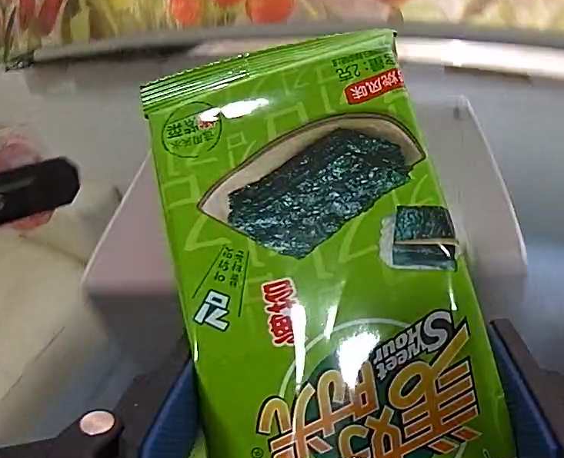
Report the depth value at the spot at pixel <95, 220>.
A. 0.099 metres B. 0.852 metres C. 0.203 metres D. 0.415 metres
B.
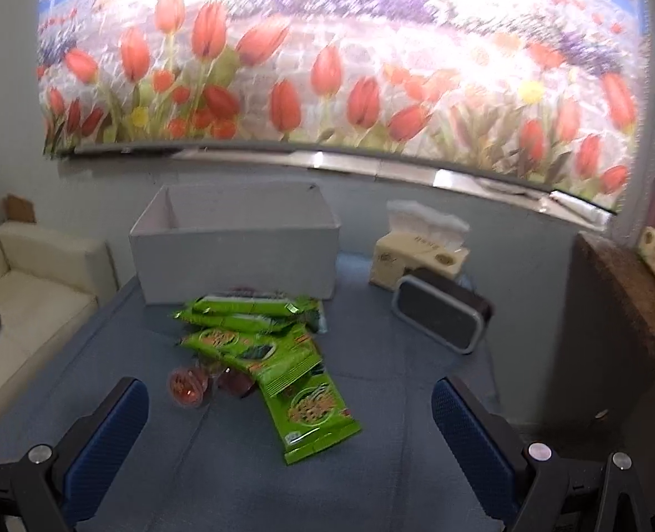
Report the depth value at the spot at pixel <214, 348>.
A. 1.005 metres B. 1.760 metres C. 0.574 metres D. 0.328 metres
D.
